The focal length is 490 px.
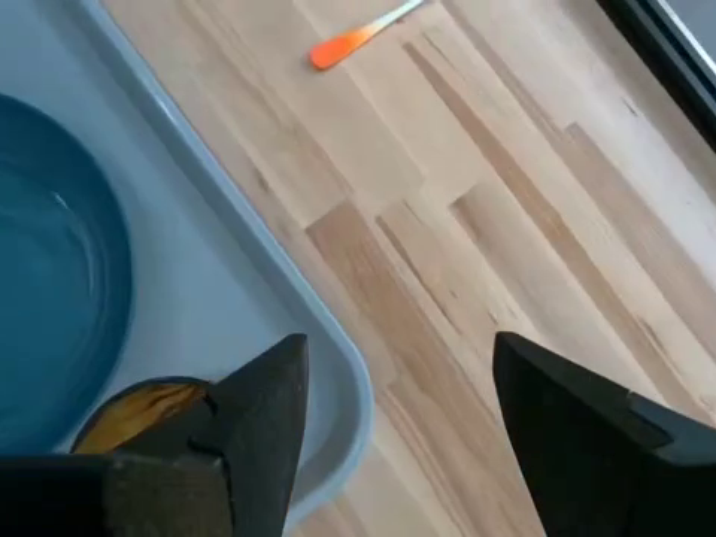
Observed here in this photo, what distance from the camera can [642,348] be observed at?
33.5 cm

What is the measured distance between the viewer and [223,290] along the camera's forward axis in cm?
32.7

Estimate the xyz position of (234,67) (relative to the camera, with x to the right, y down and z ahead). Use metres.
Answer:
(-0.087, -0.142, 0.343)

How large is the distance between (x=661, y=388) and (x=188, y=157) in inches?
14.17

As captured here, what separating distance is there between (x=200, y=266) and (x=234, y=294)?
1.18 inches

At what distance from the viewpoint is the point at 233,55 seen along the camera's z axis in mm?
344

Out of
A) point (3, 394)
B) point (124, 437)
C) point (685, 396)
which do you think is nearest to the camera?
point (124, 437)

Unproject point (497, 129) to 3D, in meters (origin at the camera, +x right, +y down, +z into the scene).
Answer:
(0.100, -0.100, 0.346)

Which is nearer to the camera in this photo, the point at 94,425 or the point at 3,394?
the point at 94,425

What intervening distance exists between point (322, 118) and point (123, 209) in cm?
14.7

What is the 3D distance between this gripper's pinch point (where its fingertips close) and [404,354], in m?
0.224

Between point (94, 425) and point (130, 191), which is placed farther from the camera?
point (130, 191)

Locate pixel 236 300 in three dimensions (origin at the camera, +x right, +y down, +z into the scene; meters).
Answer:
(-0.082, 0.022, 0.327)

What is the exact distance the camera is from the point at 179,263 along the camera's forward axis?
0.327 m

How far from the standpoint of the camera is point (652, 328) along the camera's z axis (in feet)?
1.106

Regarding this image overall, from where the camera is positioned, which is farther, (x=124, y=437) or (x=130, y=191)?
(x=130, y=191)

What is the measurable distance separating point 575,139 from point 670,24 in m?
0.106

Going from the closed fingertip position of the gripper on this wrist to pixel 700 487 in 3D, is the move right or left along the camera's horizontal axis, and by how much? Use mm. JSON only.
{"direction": "right", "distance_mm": 25}

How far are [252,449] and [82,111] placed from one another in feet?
1.136

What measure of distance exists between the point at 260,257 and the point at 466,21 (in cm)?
22.7

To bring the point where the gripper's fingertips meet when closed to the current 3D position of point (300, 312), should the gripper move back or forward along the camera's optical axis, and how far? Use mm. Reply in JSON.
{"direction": "forward", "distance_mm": 211}

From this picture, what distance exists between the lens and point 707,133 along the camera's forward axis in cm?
34.9

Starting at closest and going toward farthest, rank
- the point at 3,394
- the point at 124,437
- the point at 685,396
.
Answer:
the point at 124,437, the point at 3,394, the point at 685,396

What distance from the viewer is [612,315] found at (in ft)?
1.104

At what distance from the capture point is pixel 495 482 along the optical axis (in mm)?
322

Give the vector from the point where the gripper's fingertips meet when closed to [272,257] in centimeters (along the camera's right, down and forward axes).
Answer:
(-6.7, -2.6, 20.8)

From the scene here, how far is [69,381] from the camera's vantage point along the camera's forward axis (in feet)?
1.020
